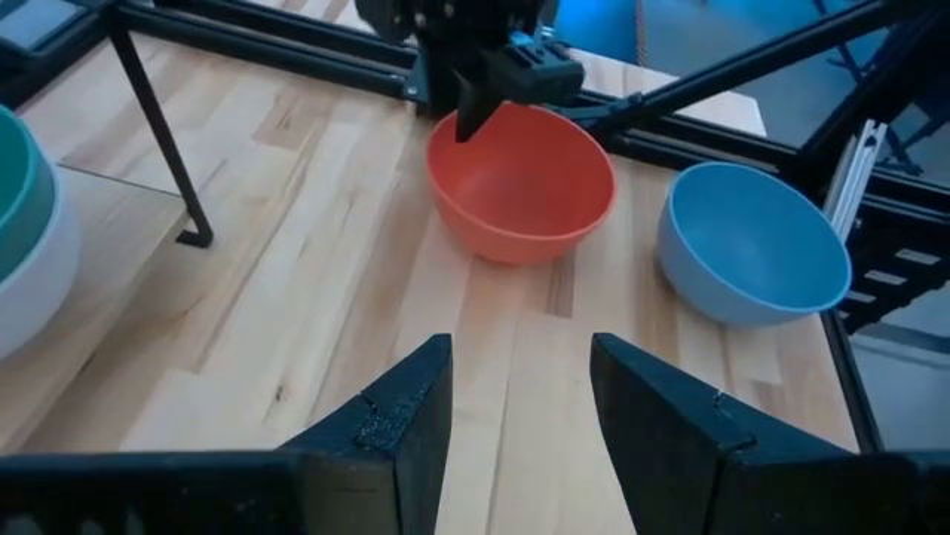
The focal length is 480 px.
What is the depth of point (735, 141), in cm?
53.0
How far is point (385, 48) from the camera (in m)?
0.518
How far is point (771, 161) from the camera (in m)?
0.531
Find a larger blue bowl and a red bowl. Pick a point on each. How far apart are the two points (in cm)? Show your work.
Larger blue bowl: pixel (753, 242), depth ~ 43.3 cm
Red bowl: pixel (523, 177), depth ~ 43.5 cm
Offset in the image plane ~ 21.7 cm
Depth offset = 43.5 - 43.3 = 0.2 cm
Total distance = sqrt(offset in the image plane**2 + depth offset**2) = sqrt(21.7**2 + 0.2**2) = 21.7 cm
